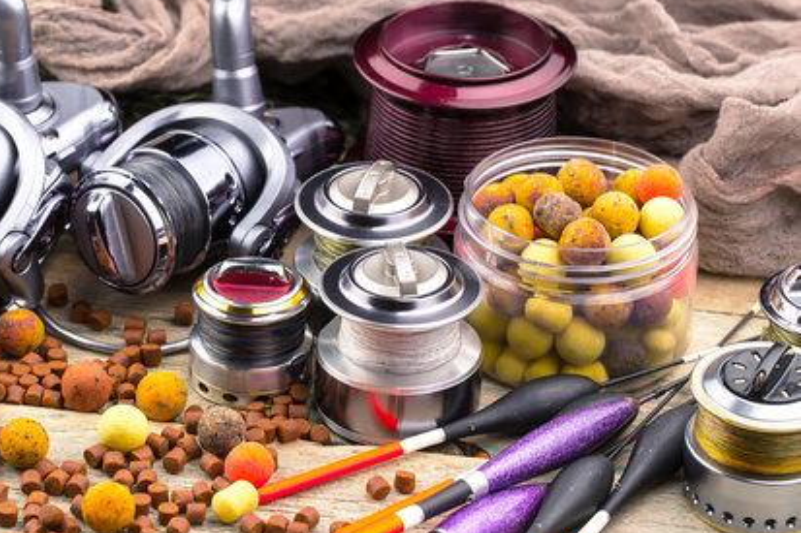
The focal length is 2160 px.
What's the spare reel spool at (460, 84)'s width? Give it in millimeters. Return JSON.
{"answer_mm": 77}
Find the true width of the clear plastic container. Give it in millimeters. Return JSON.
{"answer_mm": 84}
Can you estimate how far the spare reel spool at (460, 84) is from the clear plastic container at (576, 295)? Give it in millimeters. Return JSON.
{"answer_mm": 94}
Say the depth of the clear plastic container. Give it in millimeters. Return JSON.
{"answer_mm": 667}
